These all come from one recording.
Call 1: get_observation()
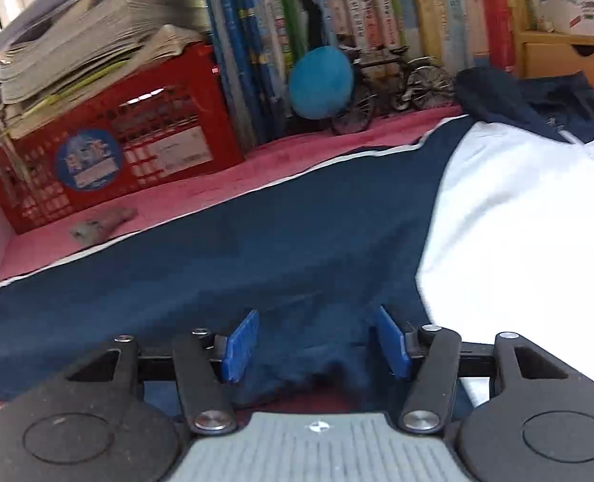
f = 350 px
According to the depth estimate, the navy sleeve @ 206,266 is 203 mm from the camera.
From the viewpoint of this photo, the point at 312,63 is 319 mm away.
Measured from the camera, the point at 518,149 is 226 mm away.
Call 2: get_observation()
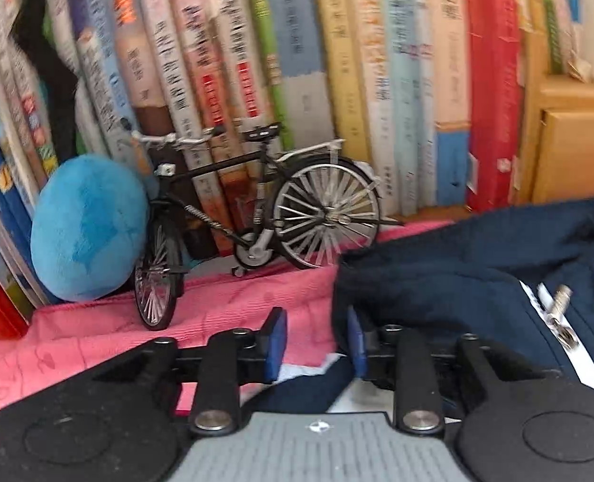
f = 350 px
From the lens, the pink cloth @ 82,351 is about 166 mm away.
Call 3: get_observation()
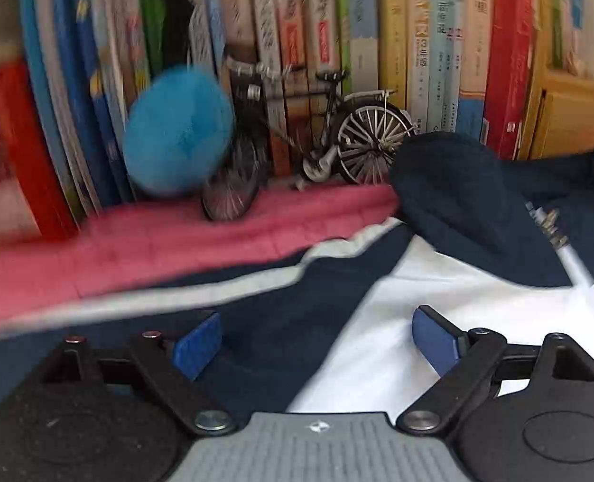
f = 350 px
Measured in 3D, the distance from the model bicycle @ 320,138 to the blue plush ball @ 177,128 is 105 mm.
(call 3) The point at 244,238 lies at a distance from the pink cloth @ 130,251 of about 87 mm.
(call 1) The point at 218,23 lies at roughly 300 mm from the camera.
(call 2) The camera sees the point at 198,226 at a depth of 215 mm.
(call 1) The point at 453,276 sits 147 mm from the camera.
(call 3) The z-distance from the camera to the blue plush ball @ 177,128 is 197 mm.
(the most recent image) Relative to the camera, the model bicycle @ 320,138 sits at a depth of 252 mm.
